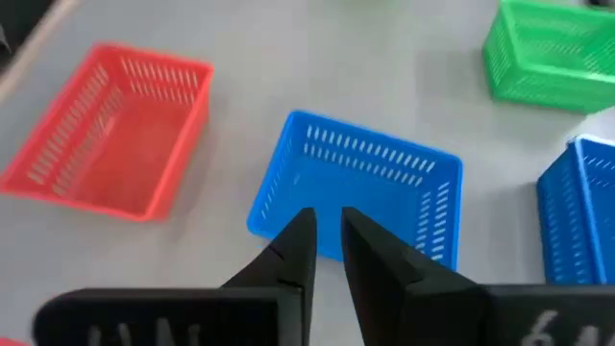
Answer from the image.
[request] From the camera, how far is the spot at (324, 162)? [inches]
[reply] 12.1in
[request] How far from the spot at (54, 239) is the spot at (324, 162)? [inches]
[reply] 9.4in
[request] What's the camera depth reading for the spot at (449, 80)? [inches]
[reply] 14.7in
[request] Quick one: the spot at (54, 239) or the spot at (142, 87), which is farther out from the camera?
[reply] the spot at (142, 87)
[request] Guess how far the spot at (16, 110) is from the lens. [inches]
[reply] 12.1in
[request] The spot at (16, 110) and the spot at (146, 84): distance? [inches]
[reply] 5.1in
